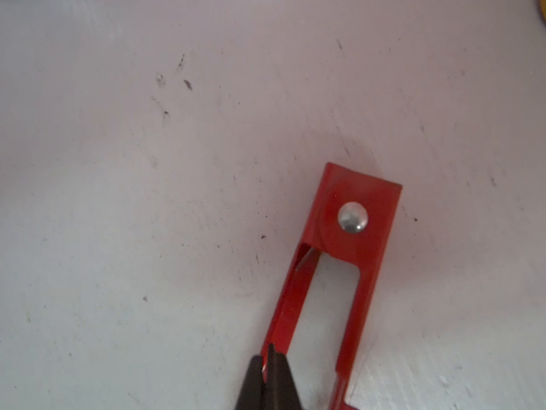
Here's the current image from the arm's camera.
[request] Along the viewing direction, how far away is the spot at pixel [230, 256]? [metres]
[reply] 0.151 metres.
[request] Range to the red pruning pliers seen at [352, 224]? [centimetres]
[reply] 10.1 centimetres from the camera.
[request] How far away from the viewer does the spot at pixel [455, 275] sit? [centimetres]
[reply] Its depth is about 13.3 centimetres.
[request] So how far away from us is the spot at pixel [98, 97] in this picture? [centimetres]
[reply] Close to 16.7 centimetres.
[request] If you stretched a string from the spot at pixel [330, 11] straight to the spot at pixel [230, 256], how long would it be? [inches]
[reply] They're about 4.7 inches apart.
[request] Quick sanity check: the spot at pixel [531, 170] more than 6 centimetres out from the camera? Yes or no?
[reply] Yes.
